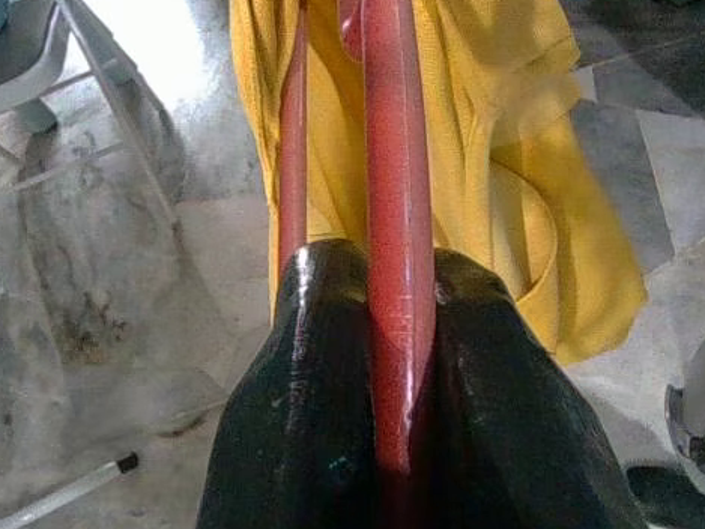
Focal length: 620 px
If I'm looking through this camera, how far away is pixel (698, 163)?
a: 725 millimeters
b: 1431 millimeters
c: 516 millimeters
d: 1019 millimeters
d
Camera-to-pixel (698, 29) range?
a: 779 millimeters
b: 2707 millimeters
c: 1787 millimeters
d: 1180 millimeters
d
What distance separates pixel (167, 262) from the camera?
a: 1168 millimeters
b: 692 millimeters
a
